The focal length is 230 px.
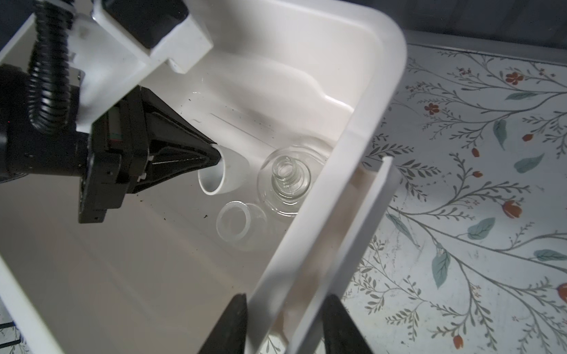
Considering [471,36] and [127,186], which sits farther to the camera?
[471,36]

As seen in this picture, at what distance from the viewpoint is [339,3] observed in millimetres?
133

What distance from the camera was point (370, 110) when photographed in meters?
0.11

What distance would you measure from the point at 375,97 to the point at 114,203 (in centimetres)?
17.4

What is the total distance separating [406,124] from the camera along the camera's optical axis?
277 mm

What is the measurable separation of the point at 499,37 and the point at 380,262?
1.033ft

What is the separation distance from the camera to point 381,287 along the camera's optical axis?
0.774ft

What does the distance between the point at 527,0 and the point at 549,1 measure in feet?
0.06

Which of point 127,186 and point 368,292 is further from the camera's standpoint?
point 368,292

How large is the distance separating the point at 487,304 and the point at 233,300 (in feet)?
0.82

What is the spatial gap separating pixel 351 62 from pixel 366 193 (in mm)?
87

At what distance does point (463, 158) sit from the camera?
0.823ft

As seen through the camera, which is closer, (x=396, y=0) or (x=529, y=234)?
(x=529, y=234)

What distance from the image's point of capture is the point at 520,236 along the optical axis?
219 mm

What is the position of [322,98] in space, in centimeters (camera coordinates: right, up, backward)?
(3.3, 6.2, -19.4)

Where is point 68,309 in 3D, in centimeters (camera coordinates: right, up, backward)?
(-12.5, -7.2, -13.5)

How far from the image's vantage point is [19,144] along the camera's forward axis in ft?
0.41

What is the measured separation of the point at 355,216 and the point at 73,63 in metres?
0.16

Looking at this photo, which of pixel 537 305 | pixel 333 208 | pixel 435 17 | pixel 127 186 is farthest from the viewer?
pixel 435 17

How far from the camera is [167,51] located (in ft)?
0.42

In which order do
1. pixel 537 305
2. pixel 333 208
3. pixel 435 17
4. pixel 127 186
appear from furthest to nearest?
pixel 435 17, pixel 537 305, pixel 127 186, pixel 333 208

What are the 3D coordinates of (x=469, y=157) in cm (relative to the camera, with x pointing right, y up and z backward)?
(20.5, 2.0, -25.0)

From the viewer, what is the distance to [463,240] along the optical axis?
0.754 ft
